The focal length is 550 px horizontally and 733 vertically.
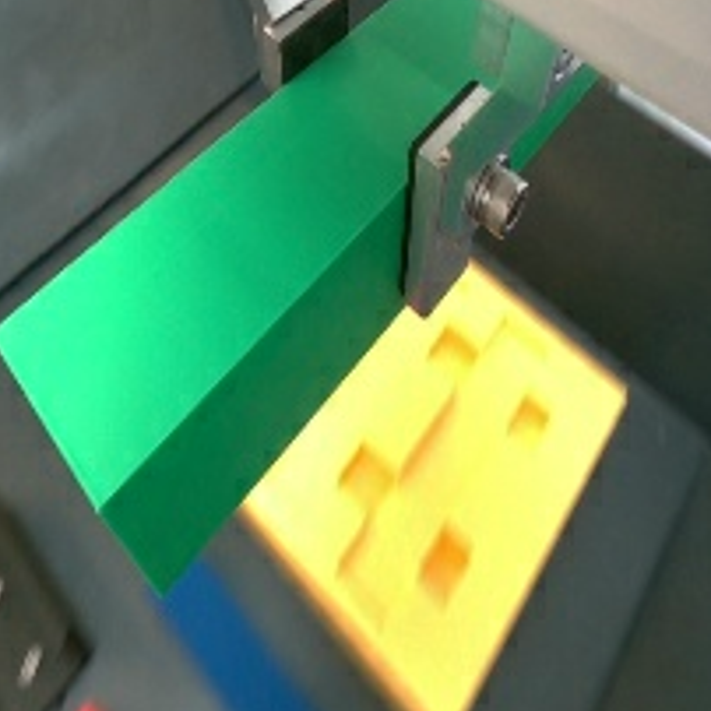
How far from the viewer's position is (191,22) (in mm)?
576

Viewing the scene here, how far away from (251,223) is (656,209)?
346 mm

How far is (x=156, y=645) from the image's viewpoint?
38.2cm

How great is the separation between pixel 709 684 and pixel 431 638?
0.169 meters

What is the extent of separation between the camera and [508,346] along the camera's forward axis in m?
0.440

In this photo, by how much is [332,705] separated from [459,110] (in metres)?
0.333

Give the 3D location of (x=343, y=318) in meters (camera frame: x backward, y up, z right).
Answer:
(-0.129, 0.007, -0.003)

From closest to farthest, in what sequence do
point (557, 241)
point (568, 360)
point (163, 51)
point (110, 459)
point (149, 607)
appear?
point (110, 459), point (149, 607), point (568, 360), point (557, 241), point (163, 51)

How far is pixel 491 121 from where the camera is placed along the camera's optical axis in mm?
121

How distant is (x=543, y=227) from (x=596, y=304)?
0.065 meters

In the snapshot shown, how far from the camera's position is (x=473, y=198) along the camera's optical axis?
0.415ft

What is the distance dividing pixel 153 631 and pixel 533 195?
381mm

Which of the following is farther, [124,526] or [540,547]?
[540,547]

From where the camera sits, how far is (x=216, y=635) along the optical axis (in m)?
0.352

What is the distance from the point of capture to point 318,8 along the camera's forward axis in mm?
138

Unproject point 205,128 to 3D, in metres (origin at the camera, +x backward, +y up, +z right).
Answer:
(-0.604, 0.191, -0.168)

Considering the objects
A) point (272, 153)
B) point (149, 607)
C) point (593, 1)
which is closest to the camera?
point (593, 1)

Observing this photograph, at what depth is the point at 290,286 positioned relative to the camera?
0.111 m

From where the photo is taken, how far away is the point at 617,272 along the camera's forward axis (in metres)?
0.427

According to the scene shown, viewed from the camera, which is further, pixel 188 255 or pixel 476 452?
pixel 476 452

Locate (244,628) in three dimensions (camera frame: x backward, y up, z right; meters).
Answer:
(-0.354, -0.132, -0.072)

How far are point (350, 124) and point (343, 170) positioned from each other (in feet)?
0.040

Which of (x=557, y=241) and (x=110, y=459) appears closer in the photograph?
(x=110, y=459)
